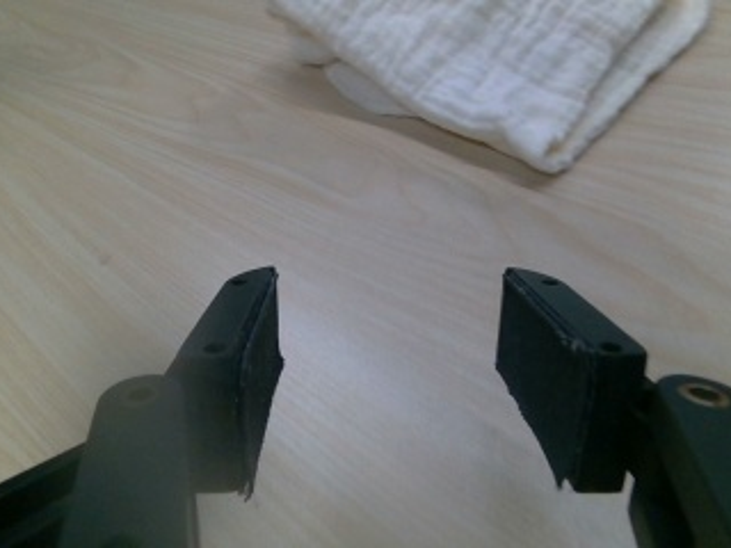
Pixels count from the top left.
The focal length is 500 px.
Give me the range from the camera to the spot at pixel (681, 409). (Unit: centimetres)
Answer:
6 cm.
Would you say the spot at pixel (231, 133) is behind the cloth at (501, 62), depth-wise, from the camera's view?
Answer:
Yes.
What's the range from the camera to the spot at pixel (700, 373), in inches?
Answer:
6 in.
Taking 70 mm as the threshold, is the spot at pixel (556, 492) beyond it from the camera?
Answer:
Yes.
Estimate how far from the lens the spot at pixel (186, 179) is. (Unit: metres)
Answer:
0.23 m.
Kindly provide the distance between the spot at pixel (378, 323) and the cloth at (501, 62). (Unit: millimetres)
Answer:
119 mm.
